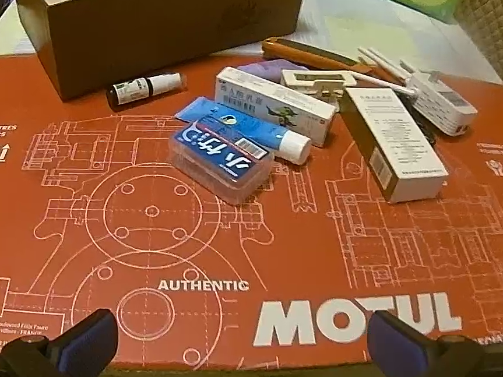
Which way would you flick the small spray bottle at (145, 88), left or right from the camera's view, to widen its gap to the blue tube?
Left
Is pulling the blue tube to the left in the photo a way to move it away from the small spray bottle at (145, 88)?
No
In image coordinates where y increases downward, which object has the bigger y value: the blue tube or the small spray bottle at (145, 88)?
The blue tube
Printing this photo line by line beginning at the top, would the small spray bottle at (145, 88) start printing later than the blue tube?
No
